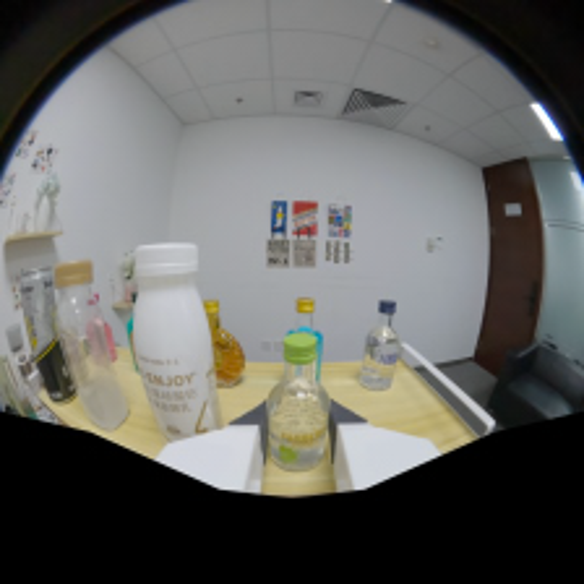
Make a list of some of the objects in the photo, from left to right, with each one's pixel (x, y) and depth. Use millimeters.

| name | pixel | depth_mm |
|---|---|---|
| white plastic bottle | [173, 348] | 106 |
| clear bottle with gold cap | [228, 353] | 224 |
| poster | [277, 251] | 1884 |
| poster | [280, 207] | 1823 |
| poster | [303, 212] | 1838 |
| poster | [303, 251] | 1894 |
| clear bottle with gold cap | [306, 306] | 217 |
| poster | [337, 251] | 1904 |
| poster | [340, 217] | 1856 |
| clear bottle with blue cap | [381, 350] | 215 |

